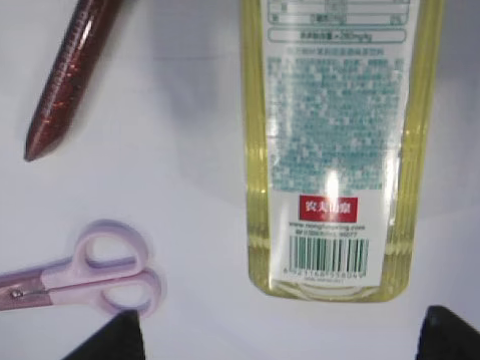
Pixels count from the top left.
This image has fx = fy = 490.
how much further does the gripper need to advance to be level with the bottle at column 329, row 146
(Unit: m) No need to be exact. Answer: 0.04
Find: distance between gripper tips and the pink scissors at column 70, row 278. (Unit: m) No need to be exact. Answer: 0.16
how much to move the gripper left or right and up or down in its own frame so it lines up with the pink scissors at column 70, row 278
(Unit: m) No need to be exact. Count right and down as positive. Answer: (-0.10, 0.06)
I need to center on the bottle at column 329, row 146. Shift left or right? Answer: right
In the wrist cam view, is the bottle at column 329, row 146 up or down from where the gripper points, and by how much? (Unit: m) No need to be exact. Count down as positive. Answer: -0.03
